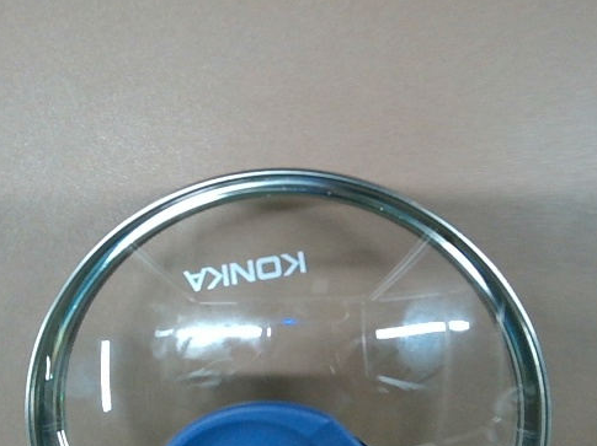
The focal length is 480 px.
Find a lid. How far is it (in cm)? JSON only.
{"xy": [305, 288], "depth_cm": 19.8}
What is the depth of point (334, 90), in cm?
19.0
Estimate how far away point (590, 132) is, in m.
0.193
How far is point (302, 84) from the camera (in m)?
0.189
